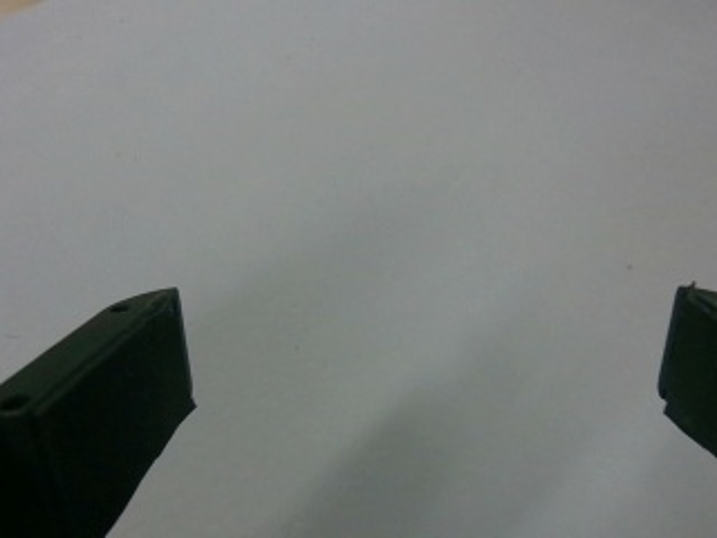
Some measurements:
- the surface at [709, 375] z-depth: 77 mm
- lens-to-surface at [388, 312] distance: 175 mm
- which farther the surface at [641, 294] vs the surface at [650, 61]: The surface at [650, 61]
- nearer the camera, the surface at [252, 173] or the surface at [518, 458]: The surface at [518, 458]
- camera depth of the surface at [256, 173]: 218 mm
